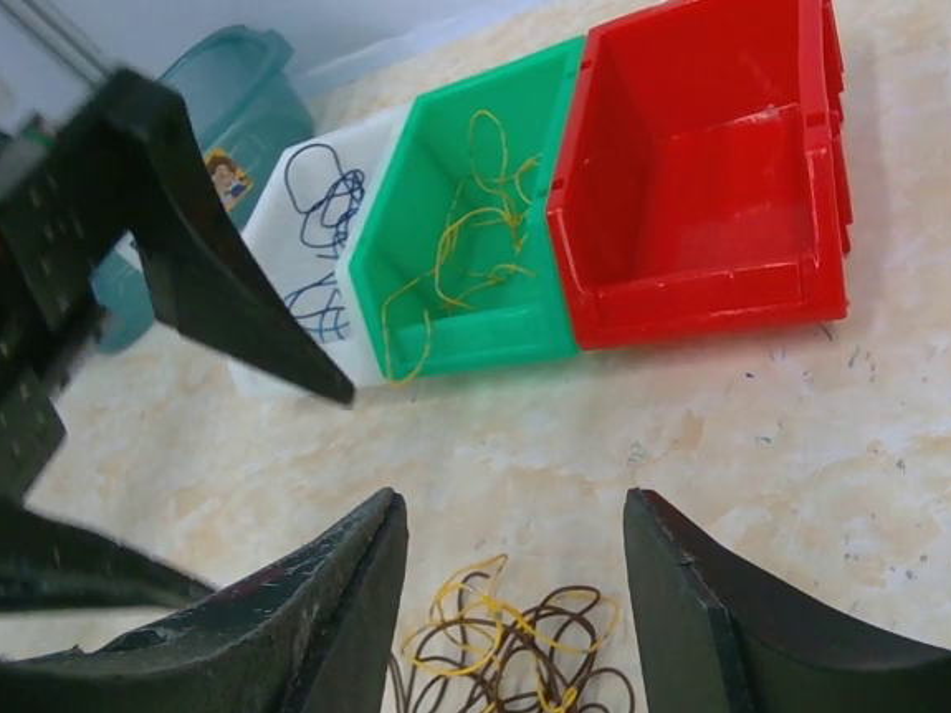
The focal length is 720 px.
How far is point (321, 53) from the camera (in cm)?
76.0
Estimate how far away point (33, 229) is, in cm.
17.5
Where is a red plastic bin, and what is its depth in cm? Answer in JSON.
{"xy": [698, 210], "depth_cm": 39.0}
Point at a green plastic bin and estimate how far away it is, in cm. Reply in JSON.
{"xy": [508, 331], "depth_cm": 35.7}
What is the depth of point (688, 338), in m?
0.351
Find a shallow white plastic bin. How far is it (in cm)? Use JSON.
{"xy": [305, 227], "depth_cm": 50.0}
